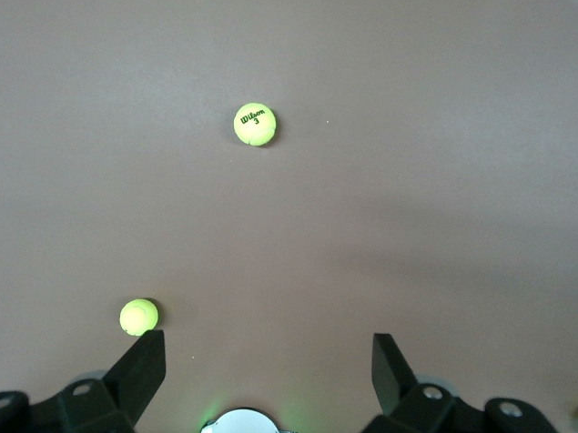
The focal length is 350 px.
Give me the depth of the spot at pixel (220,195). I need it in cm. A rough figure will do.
65
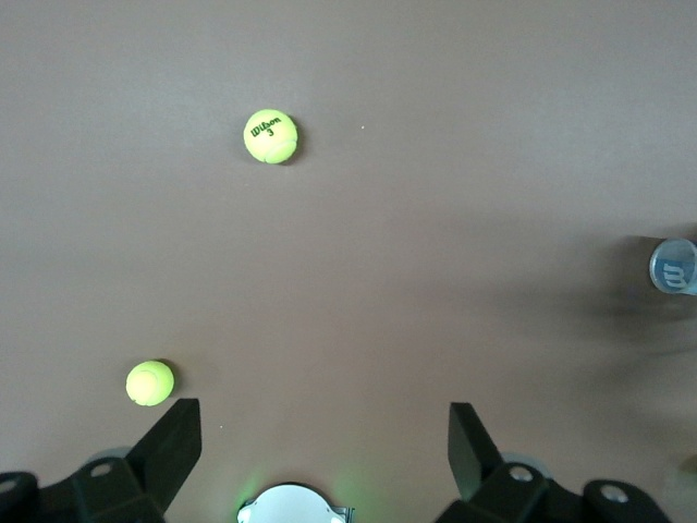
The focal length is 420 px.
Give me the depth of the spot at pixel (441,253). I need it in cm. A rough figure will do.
62
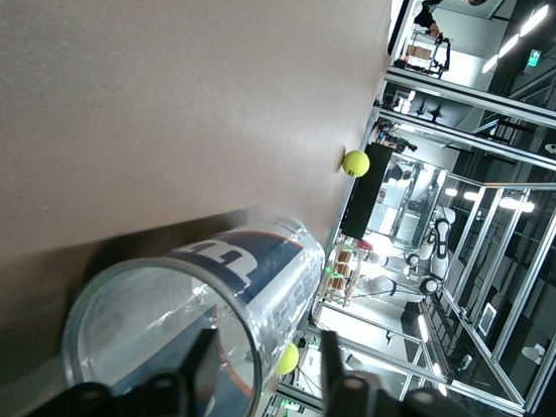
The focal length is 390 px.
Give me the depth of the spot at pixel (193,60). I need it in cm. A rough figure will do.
17
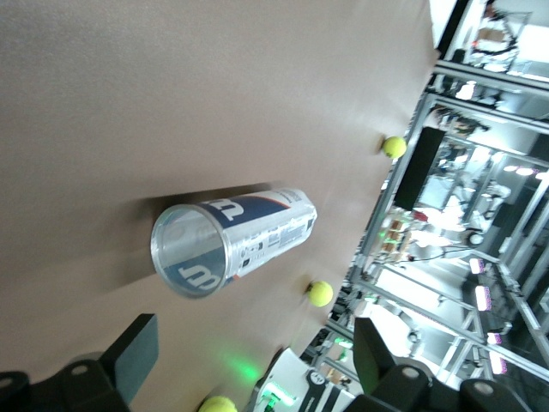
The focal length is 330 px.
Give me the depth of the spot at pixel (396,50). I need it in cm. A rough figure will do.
71
